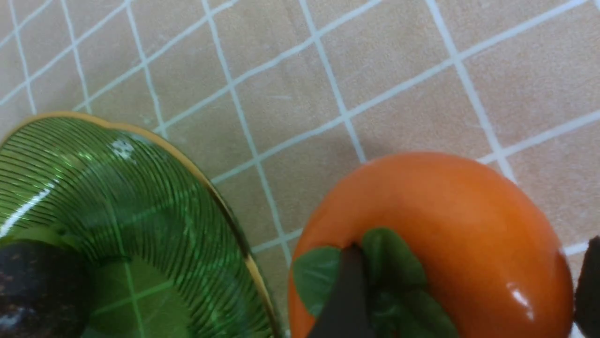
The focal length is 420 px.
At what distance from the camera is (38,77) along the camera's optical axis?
281mm

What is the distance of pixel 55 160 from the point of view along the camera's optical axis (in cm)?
22.6

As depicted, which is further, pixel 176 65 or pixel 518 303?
pixel 176 65

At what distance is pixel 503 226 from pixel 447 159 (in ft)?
0.082

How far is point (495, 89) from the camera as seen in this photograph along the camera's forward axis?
0.159 metres

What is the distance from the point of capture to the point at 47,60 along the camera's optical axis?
0.909 feet

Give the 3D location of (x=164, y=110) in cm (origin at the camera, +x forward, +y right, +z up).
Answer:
(23.1, -7.9, 3.6)

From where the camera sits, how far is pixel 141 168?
21.7 cm

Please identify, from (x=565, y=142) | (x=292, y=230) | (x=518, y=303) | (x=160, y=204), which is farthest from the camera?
(x=160, y=204)

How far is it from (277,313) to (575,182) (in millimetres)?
130

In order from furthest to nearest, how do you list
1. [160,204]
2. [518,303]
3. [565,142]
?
[160,204] → [565,142] → [518,303]

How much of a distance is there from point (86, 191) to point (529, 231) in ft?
0.708

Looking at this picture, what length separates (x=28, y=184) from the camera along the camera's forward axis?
23.1cm

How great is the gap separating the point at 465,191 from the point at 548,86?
0.071 meters

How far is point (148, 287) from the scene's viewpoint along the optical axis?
229 millimetres

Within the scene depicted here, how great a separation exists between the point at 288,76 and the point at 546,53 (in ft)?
0.344

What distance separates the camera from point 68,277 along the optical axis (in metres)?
0.219

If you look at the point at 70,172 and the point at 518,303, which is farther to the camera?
the point at 70,172

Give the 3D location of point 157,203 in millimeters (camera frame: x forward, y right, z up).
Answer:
(220, -78, -14)

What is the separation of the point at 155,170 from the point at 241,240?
58 millimetres

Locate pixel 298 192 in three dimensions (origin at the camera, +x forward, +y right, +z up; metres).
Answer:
(0.193, -0.005, -0.007)

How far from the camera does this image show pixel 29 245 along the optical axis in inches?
8.42

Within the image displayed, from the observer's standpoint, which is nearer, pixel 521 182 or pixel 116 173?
pixel 521 182
